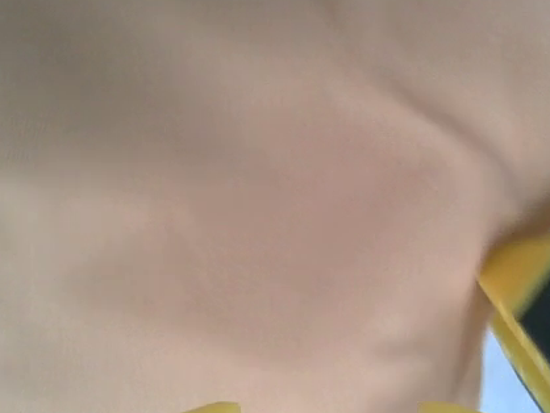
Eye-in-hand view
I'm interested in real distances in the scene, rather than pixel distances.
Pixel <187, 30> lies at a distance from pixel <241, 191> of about 5 centimetres.
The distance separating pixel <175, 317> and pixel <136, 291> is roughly 2 centimetres.
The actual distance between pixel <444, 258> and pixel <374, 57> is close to 9 centimetres.
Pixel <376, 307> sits 21 centimetres from the camera.
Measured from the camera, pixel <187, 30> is 14 centimetres away.
